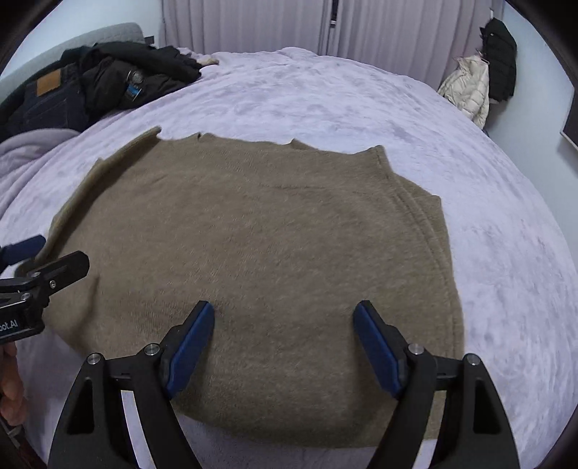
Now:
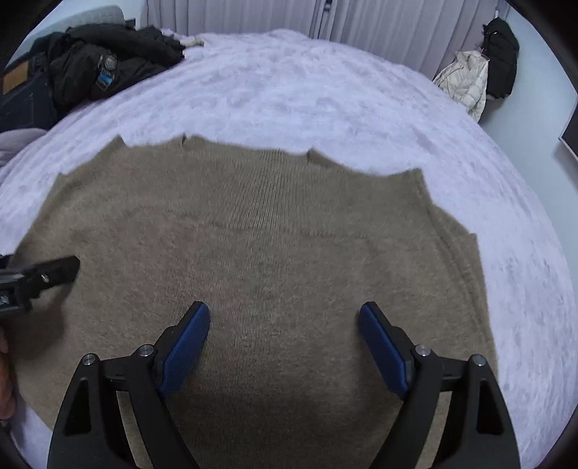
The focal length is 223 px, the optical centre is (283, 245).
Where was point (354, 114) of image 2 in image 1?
[338, 115]
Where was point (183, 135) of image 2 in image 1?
[198, 134]
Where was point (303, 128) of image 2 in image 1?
[292, 127]
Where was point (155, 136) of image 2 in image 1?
[177, 135]
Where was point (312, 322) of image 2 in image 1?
[270, 233]
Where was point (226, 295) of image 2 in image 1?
[214, 217]
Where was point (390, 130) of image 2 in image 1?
[369, 125]
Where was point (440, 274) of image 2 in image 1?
[393, 218]
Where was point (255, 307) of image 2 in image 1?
[232, 223]
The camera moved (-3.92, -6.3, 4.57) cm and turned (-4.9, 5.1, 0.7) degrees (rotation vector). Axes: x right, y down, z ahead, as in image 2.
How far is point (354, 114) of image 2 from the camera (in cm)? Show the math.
Same point in image 1: (338, 115)
Lens distortion: too large to triangulate
Depth: about 26.8 cm
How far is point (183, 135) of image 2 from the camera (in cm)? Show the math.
Same point in image 1: (198, 134)
Lens distortion: too large to triangulate
Depth: about 19.5 cm
